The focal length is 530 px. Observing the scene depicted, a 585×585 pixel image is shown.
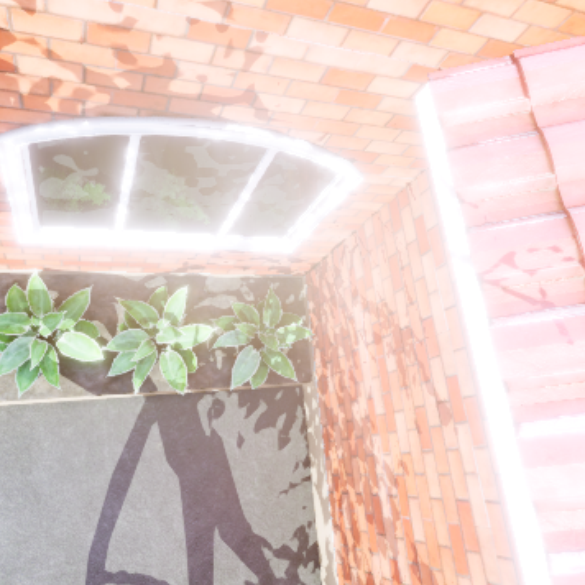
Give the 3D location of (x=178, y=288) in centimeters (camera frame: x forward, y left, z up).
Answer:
(479, 101, 7)

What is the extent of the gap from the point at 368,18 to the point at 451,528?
272 cm

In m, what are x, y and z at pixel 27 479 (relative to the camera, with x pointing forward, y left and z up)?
(4.27, 1.97, -1.34)

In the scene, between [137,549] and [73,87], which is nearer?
[73,87]

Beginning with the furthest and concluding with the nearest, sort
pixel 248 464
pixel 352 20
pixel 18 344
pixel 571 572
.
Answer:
pixel 248 464
pixel 18 344
pixel 352 20
pixel 571 572

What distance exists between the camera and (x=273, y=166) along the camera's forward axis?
311 cm

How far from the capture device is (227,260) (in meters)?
4.53

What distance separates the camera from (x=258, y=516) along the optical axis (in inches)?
187

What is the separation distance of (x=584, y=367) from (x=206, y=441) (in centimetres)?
355

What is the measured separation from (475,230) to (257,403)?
338 centimetres

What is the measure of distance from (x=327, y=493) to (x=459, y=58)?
3.66 metres

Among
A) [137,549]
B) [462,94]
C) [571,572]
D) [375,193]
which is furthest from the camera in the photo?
[137,549]

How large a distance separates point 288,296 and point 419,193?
211cm

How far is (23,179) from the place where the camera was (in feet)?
9.40

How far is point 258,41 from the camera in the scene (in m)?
2.03

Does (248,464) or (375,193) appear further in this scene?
(248,464)

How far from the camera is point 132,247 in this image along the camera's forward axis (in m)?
4.05

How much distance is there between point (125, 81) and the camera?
221 cm

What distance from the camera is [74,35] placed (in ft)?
6.32

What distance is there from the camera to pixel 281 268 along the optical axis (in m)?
4.88

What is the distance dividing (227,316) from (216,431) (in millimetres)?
986

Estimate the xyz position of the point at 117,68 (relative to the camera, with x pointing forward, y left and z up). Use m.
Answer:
(2.12, 0.74, 0.95)

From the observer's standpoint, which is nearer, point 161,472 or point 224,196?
point 224,196
